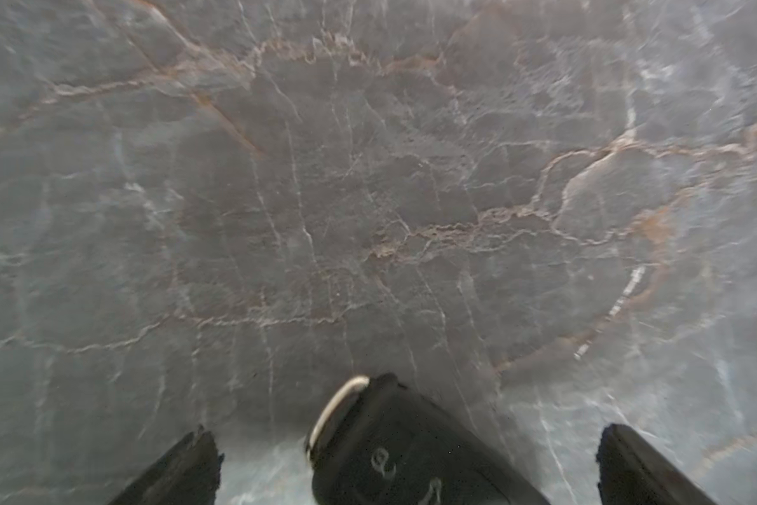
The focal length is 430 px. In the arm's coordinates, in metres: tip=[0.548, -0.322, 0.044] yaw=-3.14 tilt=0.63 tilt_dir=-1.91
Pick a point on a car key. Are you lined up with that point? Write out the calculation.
Car key: pixel (433, 504)
Going straight down, the gripper lands at: (407, 455)
Gap right in the image ≈ 0.006 m
Gap up in the image ≈ -0.010 m
Image right, in the arm's axes = (cos(yaw), sin(yaw)) = (cos(-3.14), sin(-3.14)) = (-1.000, -0.002)
Image up, in the arm's axes = (-sin(yaw), cos(yaw)) = (0.002, -1.000)
Move = gap right × image right + gap up × image up = 0.006 × (-1.000, -0.002) + (-0.010) × (0.002, -1.000) = (-0.006, 0.010) m
Target = tip + move = (0.548, -0.322) + (-0.006, 0.010) = (0.542, -0.312) m
Distance to move = √((-0.006)² + 0.010²) = 0.012 m
Lined up (within 0.02 m)? 0.012 < 0.02, so yes
